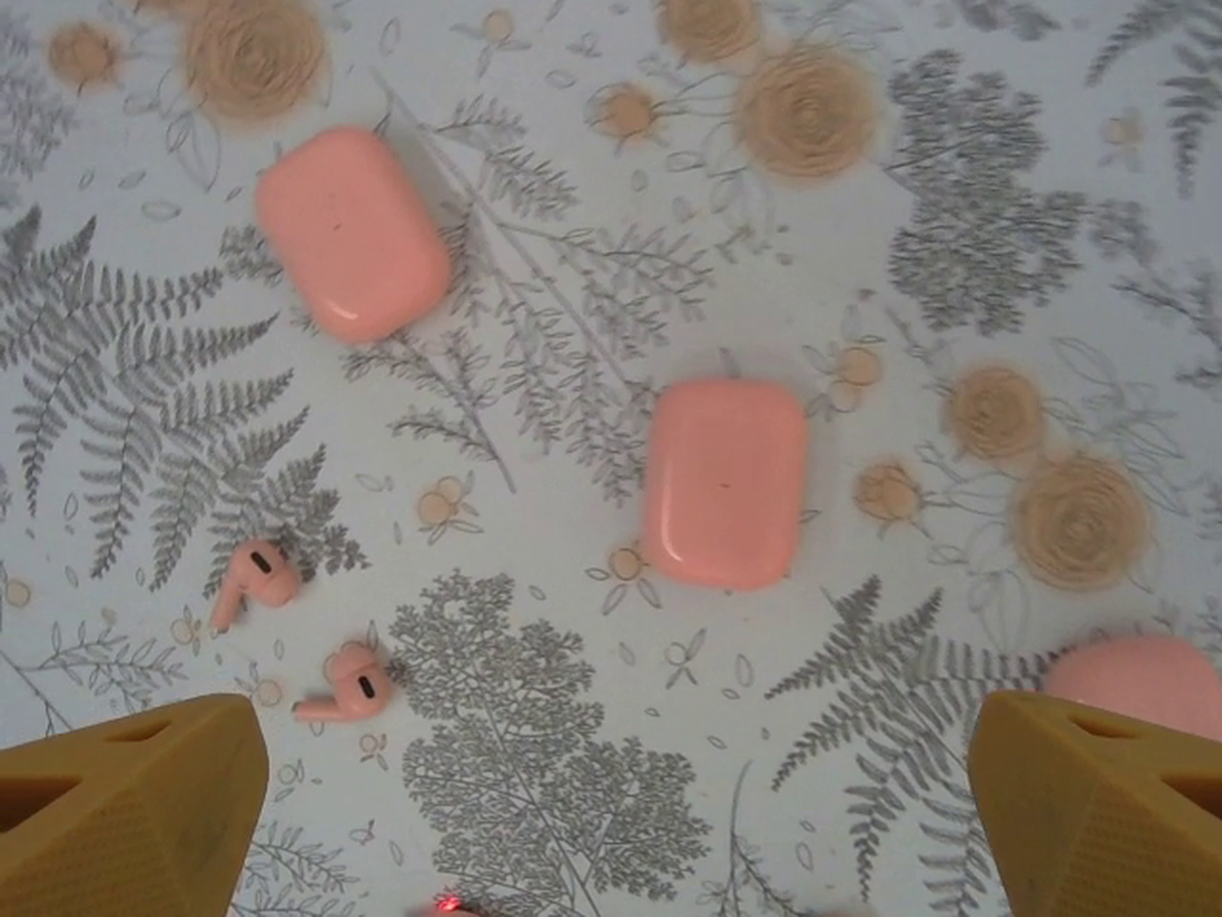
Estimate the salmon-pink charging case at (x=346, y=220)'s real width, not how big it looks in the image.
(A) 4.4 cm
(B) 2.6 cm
A
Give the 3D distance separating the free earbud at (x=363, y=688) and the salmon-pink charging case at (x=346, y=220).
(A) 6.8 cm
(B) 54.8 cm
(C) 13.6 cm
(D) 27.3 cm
C
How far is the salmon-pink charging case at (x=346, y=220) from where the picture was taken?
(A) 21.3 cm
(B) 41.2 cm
A
